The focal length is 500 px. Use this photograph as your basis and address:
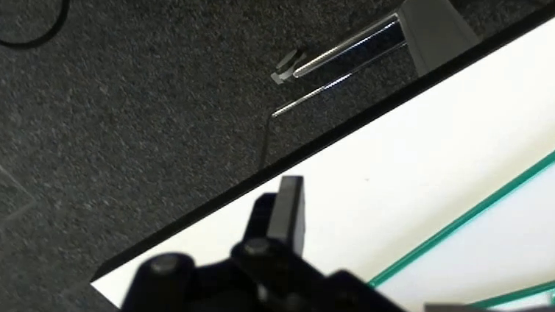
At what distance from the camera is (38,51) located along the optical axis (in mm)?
1212

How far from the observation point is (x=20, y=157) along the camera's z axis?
1.371 meters

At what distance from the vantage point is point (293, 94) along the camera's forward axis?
1187mm

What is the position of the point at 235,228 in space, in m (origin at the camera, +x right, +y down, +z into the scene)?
(-0.034, 0.061, 0.438)

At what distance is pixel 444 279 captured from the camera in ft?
1.443

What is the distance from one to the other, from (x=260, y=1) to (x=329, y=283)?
3.441ft

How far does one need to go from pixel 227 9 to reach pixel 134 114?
359 mm

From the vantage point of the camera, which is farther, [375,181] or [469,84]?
[375,181]

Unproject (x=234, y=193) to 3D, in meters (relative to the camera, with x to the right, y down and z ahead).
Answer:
(-0.035, 0.031, 0.433)

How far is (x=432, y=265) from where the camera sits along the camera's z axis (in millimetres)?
433

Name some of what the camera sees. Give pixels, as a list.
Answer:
- thin green triangular coat hanger (501,193)

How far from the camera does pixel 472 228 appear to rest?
16.11 inches

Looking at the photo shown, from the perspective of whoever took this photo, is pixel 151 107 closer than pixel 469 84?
No

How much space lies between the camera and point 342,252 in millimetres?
438

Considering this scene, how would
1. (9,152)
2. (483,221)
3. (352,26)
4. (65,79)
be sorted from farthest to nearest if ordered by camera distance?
1. (9,152)
2. (65,79)
3. (352,26)
4. (483,221)

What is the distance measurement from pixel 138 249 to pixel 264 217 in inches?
14.43

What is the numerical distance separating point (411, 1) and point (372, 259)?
57.4cm

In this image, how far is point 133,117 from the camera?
1272 mm
